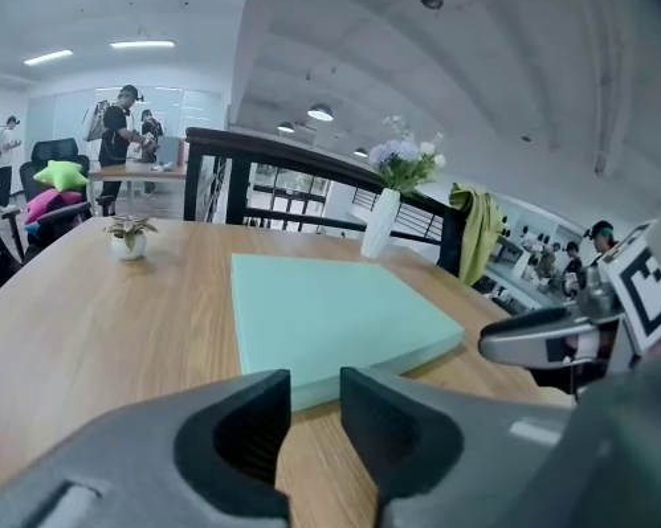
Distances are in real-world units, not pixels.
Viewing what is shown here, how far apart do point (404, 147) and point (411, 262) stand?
15.69 inches

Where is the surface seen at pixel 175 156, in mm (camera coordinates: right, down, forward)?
(-1697, -1225, 1711)

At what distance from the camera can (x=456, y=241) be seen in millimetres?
1008

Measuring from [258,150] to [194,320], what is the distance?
0.546 meters

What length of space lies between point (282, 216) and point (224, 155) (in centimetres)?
29.0

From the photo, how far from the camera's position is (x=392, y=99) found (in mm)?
4131

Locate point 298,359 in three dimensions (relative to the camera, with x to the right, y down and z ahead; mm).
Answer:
(-27, 84, 162)

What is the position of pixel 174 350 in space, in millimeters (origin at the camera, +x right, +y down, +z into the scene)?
(-159, 88, 159)

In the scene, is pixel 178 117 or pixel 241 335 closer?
pixel 241 335

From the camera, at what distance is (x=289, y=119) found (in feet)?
18.963

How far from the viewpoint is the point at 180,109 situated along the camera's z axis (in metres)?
2.890

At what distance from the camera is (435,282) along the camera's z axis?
0.585 meters

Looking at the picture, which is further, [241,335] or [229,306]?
[229,306]

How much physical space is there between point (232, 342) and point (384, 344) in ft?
0.560

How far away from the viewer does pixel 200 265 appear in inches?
12.27

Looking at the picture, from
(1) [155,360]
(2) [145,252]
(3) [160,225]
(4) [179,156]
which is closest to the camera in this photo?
(1) [155,360]

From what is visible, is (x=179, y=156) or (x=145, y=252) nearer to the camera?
(x=145, y=252)

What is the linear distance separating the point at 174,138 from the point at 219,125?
8.556 ft

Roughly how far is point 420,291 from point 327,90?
5834mm

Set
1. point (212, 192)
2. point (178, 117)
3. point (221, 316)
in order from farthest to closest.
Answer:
point (178, 117) → point (212, 192) → point (221, 316)

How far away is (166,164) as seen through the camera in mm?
1245

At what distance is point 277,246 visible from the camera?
1.593 feet

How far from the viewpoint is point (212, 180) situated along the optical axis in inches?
56.95
